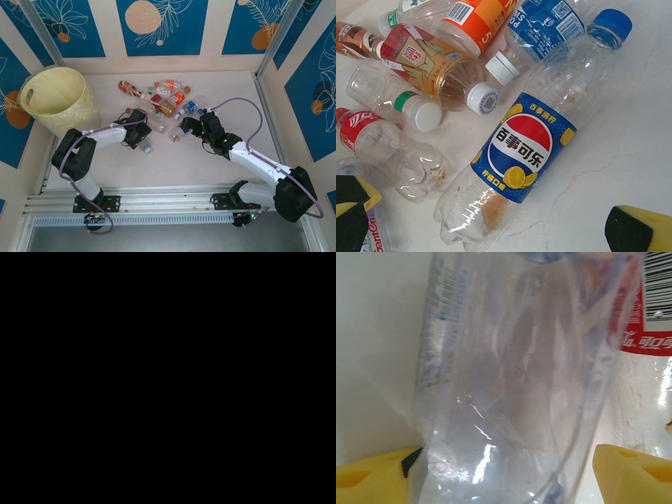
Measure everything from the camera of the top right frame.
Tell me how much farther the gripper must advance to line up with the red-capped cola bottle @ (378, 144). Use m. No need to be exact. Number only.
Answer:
0.18
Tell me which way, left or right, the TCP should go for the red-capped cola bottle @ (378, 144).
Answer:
left
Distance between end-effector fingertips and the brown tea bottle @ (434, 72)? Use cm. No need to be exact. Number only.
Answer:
19
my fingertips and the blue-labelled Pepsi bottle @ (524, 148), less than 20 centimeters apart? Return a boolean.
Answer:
true
